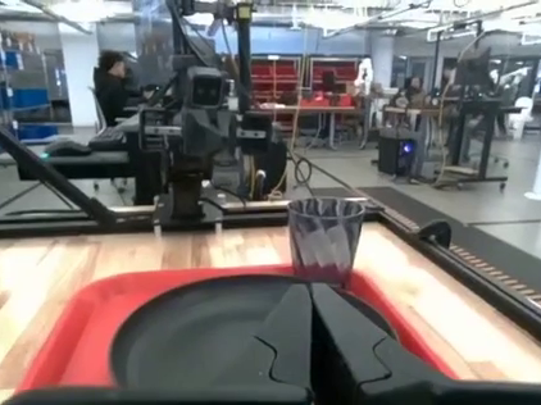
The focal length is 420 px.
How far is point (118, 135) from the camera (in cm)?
118.4
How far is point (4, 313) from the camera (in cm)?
46.9
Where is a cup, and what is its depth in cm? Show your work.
Pixel: (326, 218)
Edge pixels: (290, 233), (357, 245)
Size in the image = √((357 - 290)² + (245 - 233)²) = 68 px
Physical size ≈ 7.8 cm
Distance = focal length × physical size / size in the image = 420 × 7.8 / 68 = 48.2 cm
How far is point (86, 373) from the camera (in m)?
0.368
